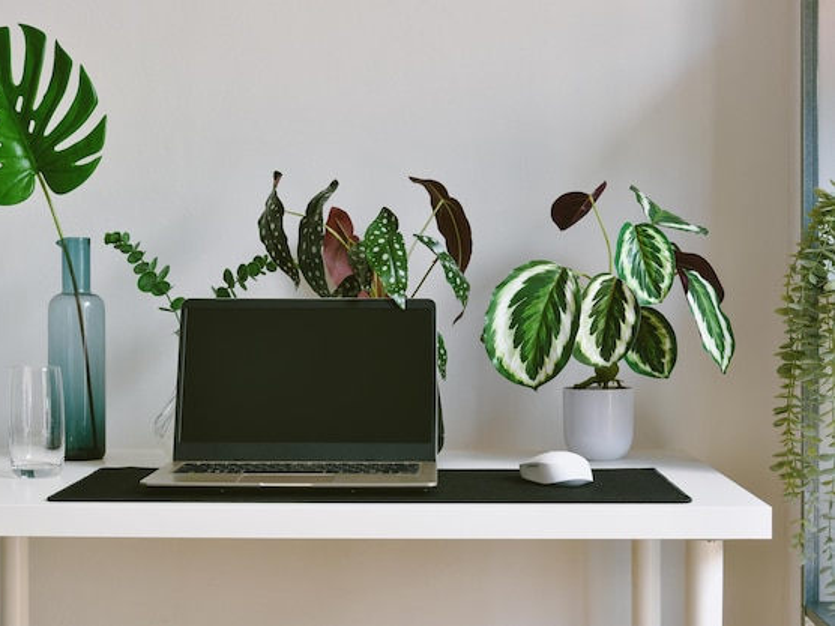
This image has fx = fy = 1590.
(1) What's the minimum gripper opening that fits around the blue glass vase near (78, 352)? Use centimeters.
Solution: 7.4
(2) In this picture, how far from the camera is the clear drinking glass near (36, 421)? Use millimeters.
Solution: 1961
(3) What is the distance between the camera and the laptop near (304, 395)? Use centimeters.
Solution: 205.1
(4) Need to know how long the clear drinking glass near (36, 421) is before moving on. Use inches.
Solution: 5.4
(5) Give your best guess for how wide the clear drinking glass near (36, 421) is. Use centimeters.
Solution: 6.7
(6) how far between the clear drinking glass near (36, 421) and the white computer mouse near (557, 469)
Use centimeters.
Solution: 63.9
